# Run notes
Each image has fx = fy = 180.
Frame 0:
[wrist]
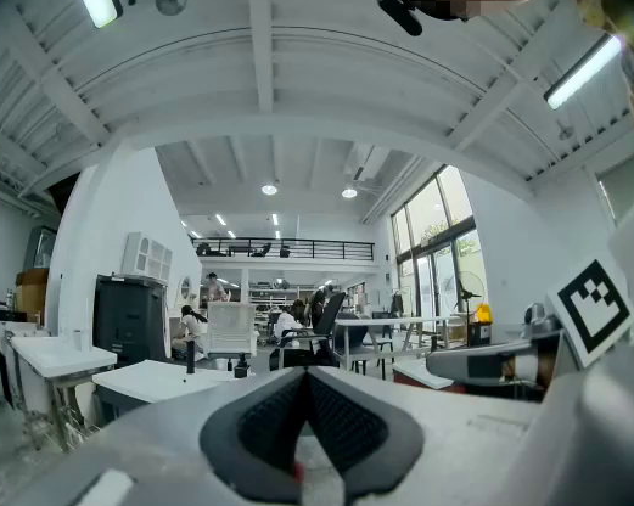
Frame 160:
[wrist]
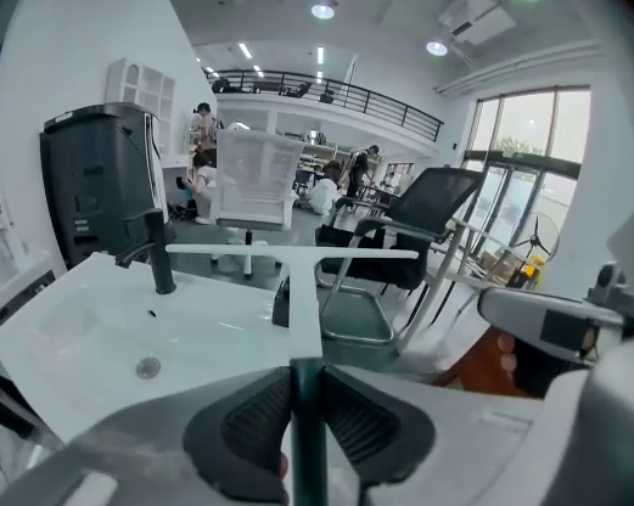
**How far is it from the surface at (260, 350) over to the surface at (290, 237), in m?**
about 1.8 m

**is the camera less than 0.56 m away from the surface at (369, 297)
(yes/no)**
no

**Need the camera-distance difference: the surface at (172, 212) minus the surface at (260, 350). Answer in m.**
about 1.6 m

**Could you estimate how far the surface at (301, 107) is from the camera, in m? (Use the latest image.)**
about 4.3 m

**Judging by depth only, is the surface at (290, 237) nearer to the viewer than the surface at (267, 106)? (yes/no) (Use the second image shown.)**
yes

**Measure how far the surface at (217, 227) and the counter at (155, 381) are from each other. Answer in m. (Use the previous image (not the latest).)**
about 7.3 m

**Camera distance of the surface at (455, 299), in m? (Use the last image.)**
about 1.7 m

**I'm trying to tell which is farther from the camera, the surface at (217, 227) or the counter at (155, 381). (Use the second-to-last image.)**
the surface at (217, 227)

